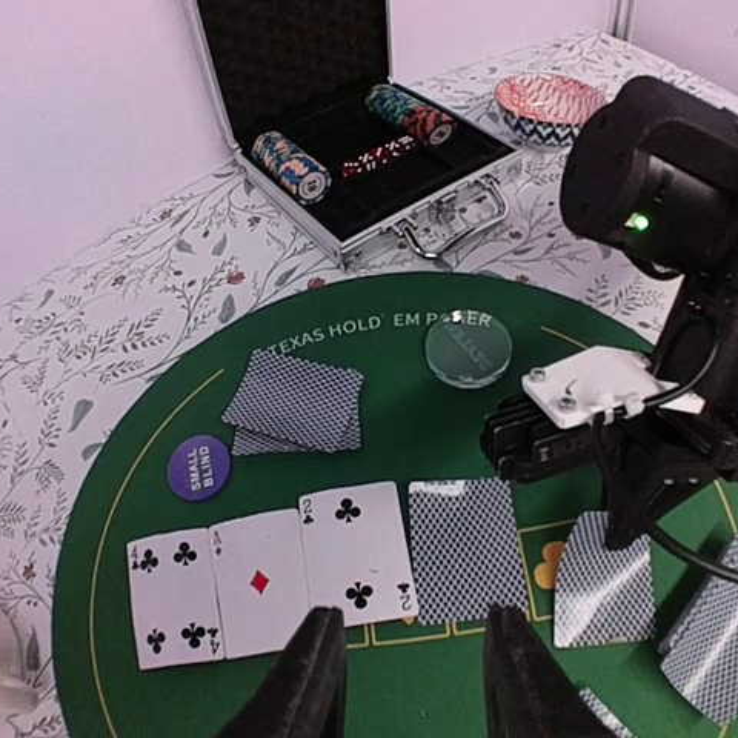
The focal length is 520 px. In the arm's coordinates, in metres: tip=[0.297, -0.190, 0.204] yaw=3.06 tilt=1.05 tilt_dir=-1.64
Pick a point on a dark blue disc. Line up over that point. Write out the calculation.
Dark blue disc: pixel (200, 466)
Spot straight below the gripper: (427, 661)
Error right in the picture ≈ -0.149 m
Error up in the picture ≈ 0.117 m
Picture right, in the arm's axes = (cos(yaw), sin(yaw)) = (cos(3.06), sin(3.06)) = (-0.997, 0.082)
Picture up, in the arm's axes = (-sin(yaw), cos(yaw)) = (-0.082, -0.997)
Move = error right × picture right + error up × picture up = -0.149 × (-0.997, 0.082) + 0.117 × (-0.082, -0.997) = (0.139, -0.129) m
Target = tip + move = (0.297, -0.190) + (0.139, -0.129) = (0.436, -0.319) m
Distance to move = √(0.139² + (-0.129)²) = 0.190 m
Lined up before moving (within 0.02 m)? 0.190 ≥ 0.02, so no
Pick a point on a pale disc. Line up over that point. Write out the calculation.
Pale disc: pixel (468, 348)
Spot straight below the gripper: (427, 661)
Error right in the picture ≈ 0.031 m
Error up in the picture ≈ 0.203 m
Picture right, in the arm's axes = (cos(yaw), sin(yaw)) = (cos(3.06), sin(3.06)) = (-0.997, 0.082)
Picture up, in the arm's axes = (-sin(yaw), cos(yaw)) = (-0.082, -0.997)
Move = error right × picture right + error up × picture up = 0.031 × (-0.997, 0.082) + 0.203 × (-0.082, -0.997) = (-0.048, -0.200) m
Target = tip + move = (0.297, -0.190) + (-0.048, -0.200) = (0.249, -0.390) m
Distance to move = √((-0.048)² + (-0.200)²) = 0.206 m
Lined up before moving (within 0.02 m)? 0.206 ≥ 0.02, so no
